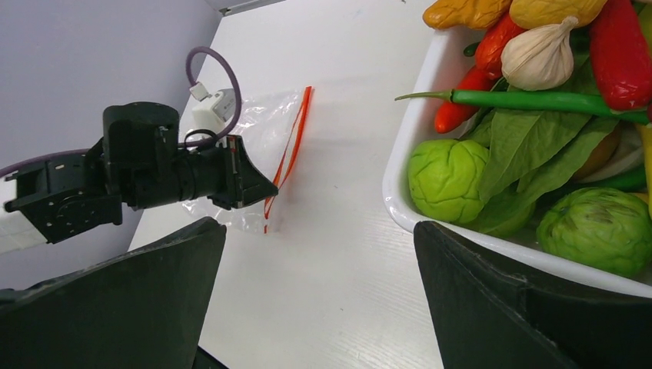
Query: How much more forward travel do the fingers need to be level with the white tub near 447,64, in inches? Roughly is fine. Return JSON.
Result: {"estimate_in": 8}
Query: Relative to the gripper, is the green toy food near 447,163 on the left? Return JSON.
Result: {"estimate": false}
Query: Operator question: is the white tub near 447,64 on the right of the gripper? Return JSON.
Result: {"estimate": true}
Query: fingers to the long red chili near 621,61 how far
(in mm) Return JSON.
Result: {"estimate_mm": 228}
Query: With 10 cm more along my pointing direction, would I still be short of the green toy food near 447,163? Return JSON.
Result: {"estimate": false}
